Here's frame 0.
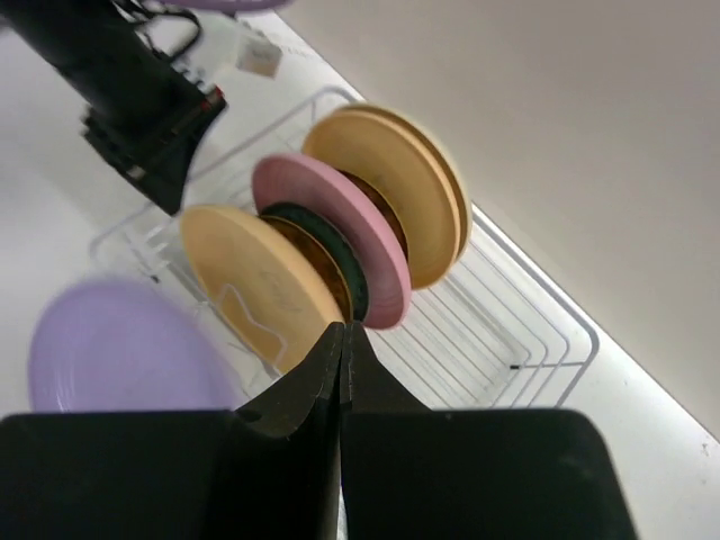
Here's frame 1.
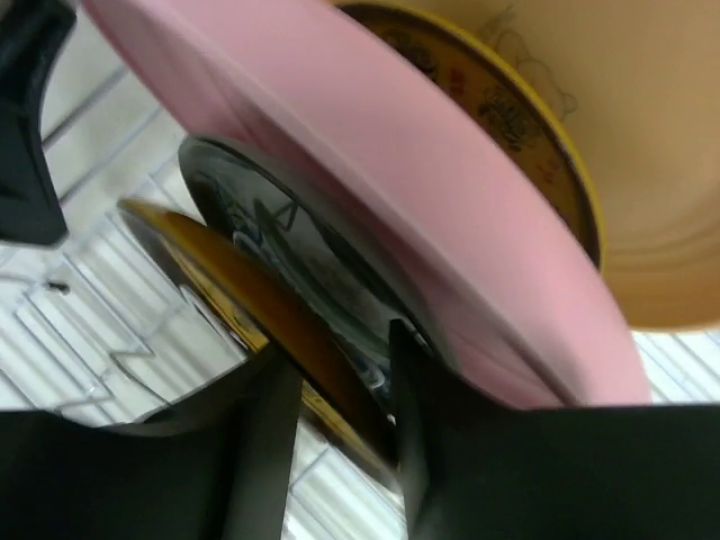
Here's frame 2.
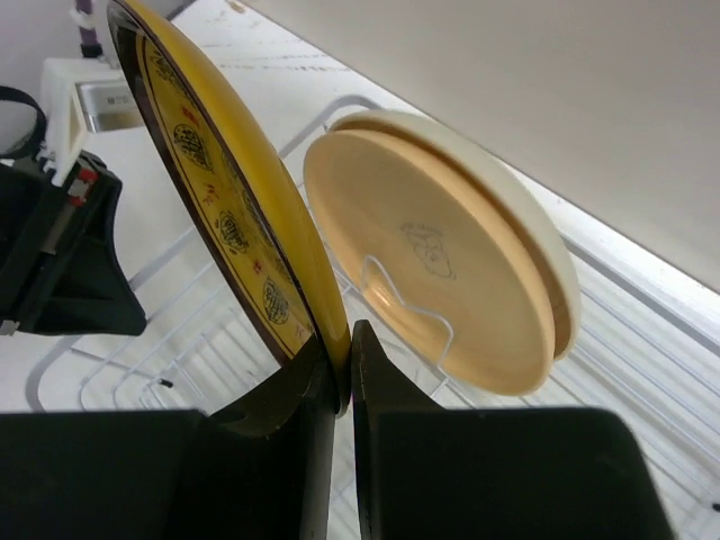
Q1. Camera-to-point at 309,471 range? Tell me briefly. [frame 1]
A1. About 0.247 m.

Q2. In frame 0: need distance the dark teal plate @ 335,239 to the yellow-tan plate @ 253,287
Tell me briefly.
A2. 0.082 m

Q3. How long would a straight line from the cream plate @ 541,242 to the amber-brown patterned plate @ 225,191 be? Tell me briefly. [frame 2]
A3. Roughly 0.139 m.

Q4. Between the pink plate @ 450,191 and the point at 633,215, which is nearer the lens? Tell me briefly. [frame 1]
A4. The pink plate @ 450,191 is closest.

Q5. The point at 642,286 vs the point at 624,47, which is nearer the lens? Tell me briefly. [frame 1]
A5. That would be the point at 624,47.

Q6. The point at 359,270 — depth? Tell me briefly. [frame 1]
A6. The depth is 0.110 m.

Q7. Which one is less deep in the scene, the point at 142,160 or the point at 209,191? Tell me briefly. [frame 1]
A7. Looks like the point at 209,191.

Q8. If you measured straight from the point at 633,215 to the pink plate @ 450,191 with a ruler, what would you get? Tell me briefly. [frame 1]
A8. I'd say 0.122 m.

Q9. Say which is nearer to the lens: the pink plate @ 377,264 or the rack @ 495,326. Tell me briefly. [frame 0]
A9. It looks like the pink plate is nearer.

